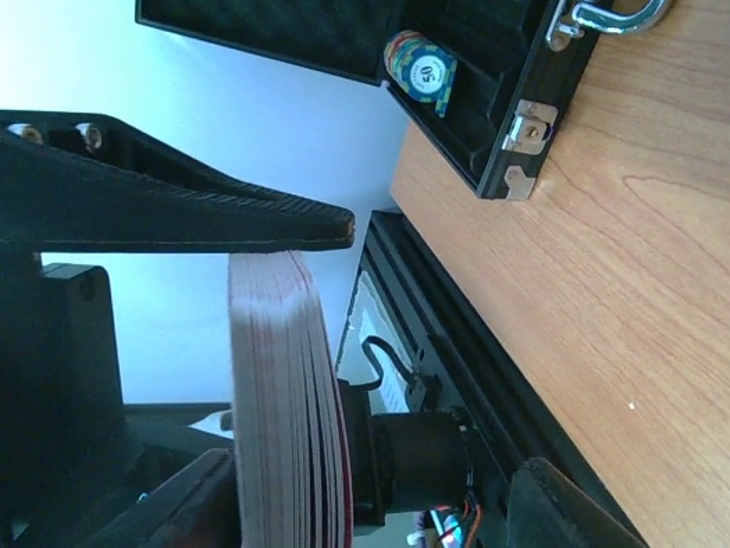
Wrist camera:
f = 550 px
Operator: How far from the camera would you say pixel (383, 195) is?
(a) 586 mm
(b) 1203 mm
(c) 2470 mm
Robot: a
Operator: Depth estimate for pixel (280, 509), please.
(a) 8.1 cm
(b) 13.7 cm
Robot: a
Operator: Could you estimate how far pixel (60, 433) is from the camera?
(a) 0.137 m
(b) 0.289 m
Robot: a
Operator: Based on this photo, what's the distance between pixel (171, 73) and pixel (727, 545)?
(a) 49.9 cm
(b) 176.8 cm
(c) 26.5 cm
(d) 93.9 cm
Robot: a
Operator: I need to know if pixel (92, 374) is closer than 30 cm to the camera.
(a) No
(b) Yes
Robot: b
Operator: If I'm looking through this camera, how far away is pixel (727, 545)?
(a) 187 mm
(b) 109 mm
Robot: a
